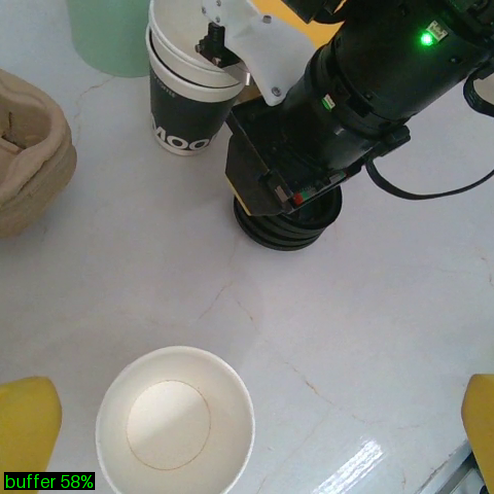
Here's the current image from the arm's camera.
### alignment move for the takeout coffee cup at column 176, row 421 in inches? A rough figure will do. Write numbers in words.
Two inches left / seven inches down

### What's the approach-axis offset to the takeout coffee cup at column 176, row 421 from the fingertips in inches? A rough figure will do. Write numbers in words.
Six inches

